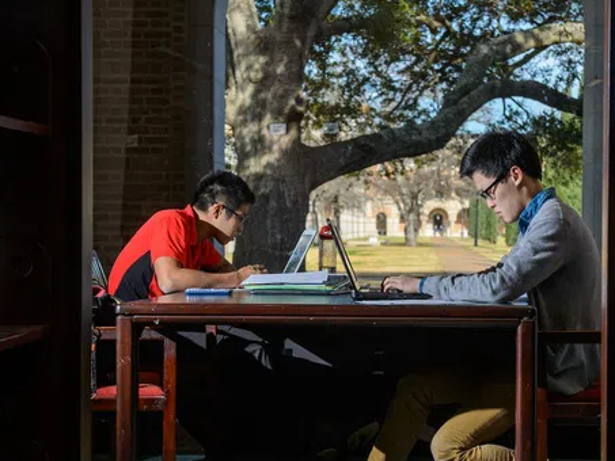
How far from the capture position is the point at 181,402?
4.49 m

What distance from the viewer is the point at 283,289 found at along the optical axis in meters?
3.57

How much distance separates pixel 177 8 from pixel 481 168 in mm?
3323

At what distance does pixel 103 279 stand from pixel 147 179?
5.55 ft

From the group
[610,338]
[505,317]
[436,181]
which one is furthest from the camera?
[436,181]

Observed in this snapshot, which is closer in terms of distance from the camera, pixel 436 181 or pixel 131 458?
pixel 131 458

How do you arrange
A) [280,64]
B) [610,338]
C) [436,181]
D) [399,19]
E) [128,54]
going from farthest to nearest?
[436,181] > [399,19] > [280,64] > [128,54] > [610,338]

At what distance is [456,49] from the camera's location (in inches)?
646

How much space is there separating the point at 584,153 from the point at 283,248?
5487 mm

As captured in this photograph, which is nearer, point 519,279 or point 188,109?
point 519,279

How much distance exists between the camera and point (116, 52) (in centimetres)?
625

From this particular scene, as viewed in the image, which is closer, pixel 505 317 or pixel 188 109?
pixel 505 317

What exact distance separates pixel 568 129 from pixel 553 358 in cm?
1309

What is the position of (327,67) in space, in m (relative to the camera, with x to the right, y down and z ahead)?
(0.33, -2.64, 16.58)

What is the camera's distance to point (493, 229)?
99.8ft

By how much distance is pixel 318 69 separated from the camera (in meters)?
16.6

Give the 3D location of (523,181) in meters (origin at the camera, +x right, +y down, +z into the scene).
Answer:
(0.74, -0.17, 3.46)

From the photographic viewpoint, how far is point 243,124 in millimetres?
12295

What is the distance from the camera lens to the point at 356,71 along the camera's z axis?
16475 millimetres

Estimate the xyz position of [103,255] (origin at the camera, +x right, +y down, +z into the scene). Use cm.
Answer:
(-124, 15, 629)

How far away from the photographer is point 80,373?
215cm

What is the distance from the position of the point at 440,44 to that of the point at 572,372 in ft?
44.6

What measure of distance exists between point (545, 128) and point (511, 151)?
12834 millimetres
